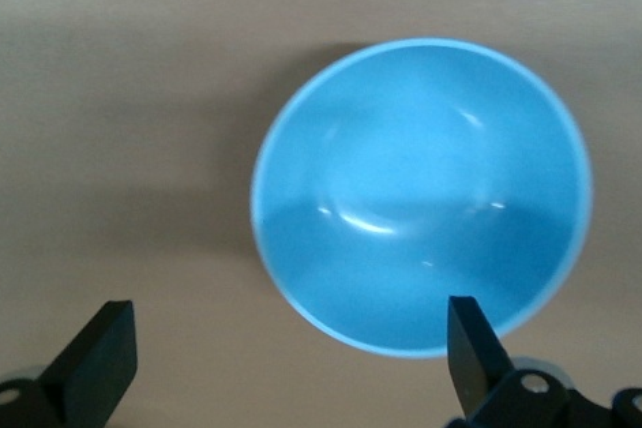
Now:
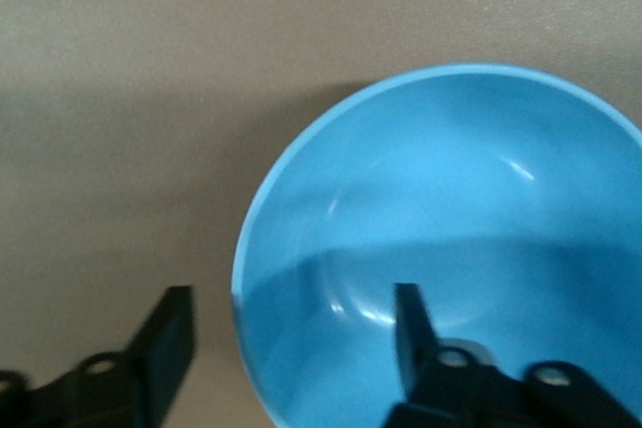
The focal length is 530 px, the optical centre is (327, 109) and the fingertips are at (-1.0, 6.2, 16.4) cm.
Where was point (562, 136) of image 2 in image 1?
[505, 102]
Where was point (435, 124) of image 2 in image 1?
[411, 83]
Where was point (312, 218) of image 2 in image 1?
[312, 145]
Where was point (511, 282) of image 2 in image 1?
[458, 207]
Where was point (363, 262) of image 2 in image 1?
[348, 183]
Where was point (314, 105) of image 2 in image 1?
[318, 58]
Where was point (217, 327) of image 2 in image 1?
[231, 224]
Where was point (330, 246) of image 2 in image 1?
[324, 168]
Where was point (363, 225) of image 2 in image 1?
[353, 154]
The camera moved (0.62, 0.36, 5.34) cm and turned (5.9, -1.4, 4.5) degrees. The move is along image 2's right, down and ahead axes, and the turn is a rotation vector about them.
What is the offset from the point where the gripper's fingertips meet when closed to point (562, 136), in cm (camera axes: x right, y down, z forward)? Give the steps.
Match in image 1: (505, 102)
Lens distortion: small
Without the rotation = (505, 102) rotated by (-5.9, 1.4, -4.5) degrees = (521, 142)
Shift in x = 521 - 562 = -41 px
Pixels from centre = 521 - 327 = 194 px
Depth = (focal length * move right - pixels from centre * move ahead) / shift = (530 * 0.62 - 194 * 5.34) / (-41) = (328.6 - 1035.96) / (-41) = -707.36 / (-41) = 17.3 cm
Right of the camera = (x - centre x) * depth / focal length = (562 - 327) * 17.3 / 530 = 7.7 cm
Down from the camera = (y - centre y) * depth / focal length = (136 - 109) * 17.3 / 530 = 0.9 cm
Offset = (right, down, depth) - fingertips = (7.7, 0.9, 17.3) - (-1.0, 6.2, 16.4) = (8.7, -5.3, 0.9) cm
Is that point where the fingertips would close? no
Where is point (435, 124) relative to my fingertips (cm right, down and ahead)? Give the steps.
Match in image 1: (411, 83)
Lens distortion: small, but there's too little parallax to triangulate reliably
Depth ≈ 18.8 cm
Right of the camera = (x - centre x) * depth / focal length = (435 - 327) * 18.8 / 530 = 3.8 cm
Down from the camera = (y - centre y) * depth / focal length = (124 - 109) * 18.8 / 530 = 0.5 cm
Offset = (right, down, depth) - fingertips = (3.8, 0.5, 18.8) - (-1.0, 6.2, 16.4) = (4.8, -5.7, 2.4) cm
Is that point where the fingertips would close? no
